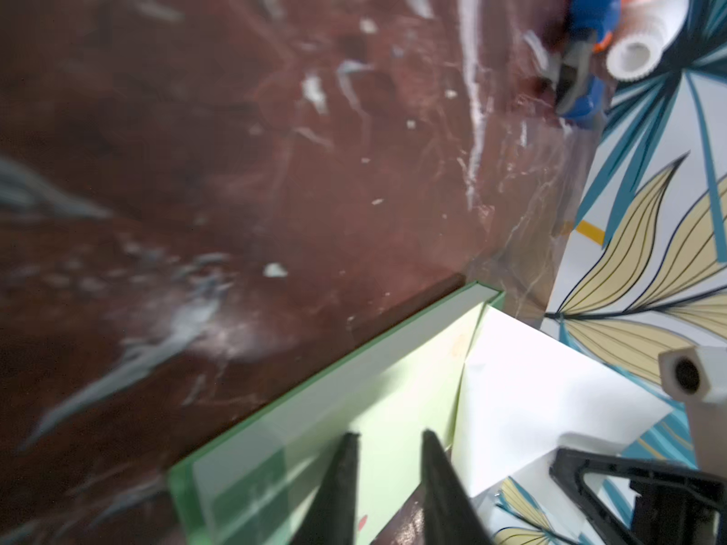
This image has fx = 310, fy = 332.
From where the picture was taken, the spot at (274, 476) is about 76 mm away.
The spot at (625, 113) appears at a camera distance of 339 mm.
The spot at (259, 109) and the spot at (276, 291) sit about 39 mm from each other.
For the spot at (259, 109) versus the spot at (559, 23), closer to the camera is the spot at (259, 109).
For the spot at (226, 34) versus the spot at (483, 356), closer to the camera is the spot at (226, 34).
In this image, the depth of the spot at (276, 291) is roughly 80 mm.
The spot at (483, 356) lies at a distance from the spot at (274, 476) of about 112 mm.
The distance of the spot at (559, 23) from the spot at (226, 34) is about 179 mm.
